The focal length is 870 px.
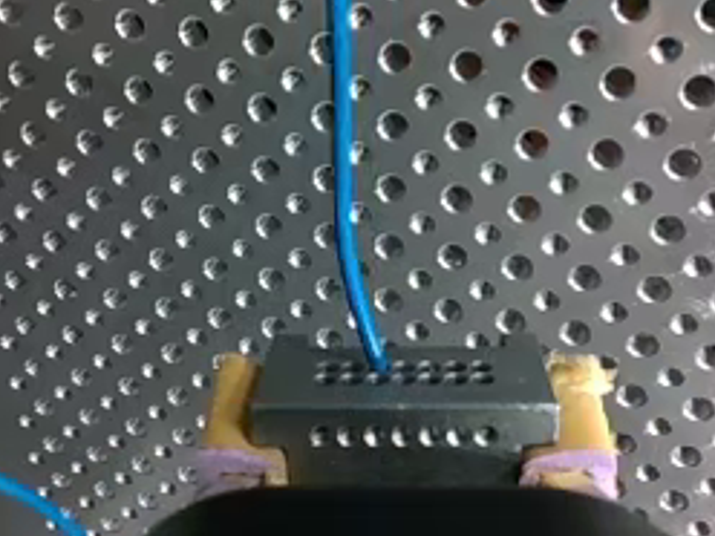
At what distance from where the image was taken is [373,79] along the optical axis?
0.799 feet

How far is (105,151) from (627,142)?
6.38 inches

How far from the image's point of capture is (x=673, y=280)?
0.813 feet

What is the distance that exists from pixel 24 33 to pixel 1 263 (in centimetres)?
9.2

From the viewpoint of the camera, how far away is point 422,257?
26.9cm

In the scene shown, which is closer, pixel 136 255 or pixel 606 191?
pixel 606 191

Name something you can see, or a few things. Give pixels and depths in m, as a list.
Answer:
- connector (393,373): 0.114 m

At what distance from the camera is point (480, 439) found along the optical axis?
110 millimetres

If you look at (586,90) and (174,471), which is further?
(174,471)

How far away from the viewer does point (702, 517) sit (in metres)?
0.286

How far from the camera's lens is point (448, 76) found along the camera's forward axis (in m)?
0.237

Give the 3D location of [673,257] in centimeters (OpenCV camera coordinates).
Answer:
(9.0, -0.3, 24.4)

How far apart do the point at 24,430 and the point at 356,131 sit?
207mm

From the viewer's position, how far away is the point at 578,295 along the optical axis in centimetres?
26.0

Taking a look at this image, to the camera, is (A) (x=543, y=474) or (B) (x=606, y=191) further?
(B) (x=606, y=191)

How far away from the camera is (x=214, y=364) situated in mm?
318

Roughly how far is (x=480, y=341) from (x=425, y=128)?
0.250 feet

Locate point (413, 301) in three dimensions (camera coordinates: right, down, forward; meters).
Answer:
(0.018, 0.011, 0.277)
